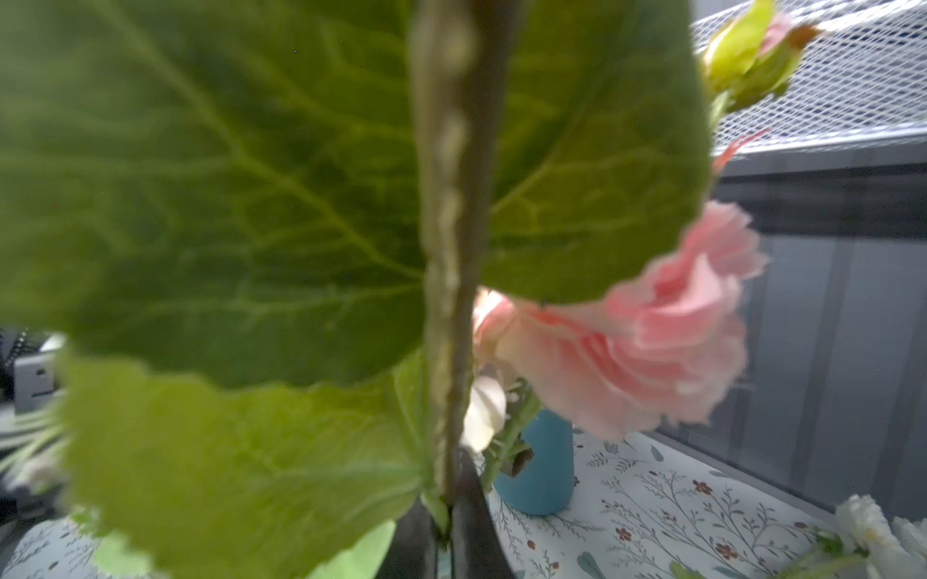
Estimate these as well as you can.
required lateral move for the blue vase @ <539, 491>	Right.
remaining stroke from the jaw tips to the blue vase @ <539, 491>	160 millimeters.
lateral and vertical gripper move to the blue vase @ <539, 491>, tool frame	Right by 105 millimeters, down by 268 millimeters.
